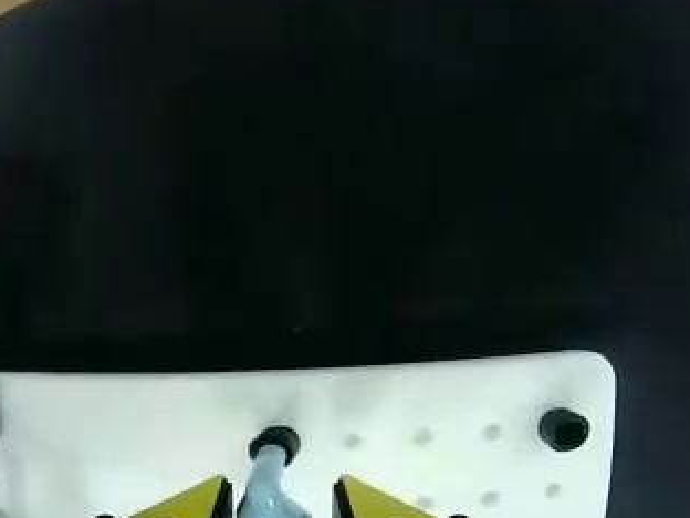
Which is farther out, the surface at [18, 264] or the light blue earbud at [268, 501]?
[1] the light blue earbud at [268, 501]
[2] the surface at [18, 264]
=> 2
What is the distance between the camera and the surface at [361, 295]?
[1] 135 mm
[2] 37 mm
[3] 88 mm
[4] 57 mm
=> 1
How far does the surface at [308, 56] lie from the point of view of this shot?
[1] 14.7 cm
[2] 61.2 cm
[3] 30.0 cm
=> 1
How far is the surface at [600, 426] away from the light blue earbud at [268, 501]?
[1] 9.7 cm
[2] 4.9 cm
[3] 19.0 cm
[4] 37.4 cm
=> 1
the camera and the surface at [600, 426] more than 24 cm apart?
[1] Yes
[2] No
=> 2
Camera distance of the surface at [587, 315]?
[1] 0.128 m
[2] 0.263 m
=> 1
